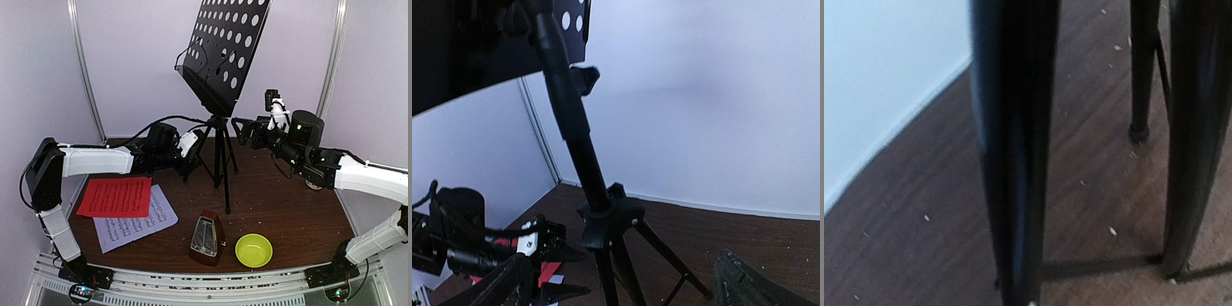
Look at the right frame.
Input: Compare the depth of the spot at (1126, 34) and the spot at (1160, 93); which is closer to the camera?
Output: spot at (1160, 93)
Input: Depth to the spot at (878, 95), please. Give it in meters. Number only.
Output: 0.416
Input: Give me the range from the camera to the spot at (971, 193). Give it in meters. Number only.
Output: 0.333
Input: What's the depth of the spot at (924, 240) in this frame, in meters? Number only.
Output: 0.319
